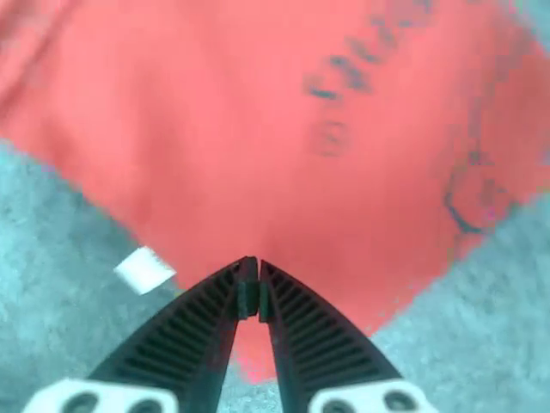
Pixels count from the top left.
Work out how far the red cloth is from the camera's viewpoint. Give it in cm. Round it. Answer: approx. 15 cm
Work out how far the white tag is from the camera's viewpoint. Give it in cm. Round it. Answer: approx. 16 cm
Can the hand, opened 4 cm, get around the white tag? Answer yes or no. Answer: yes
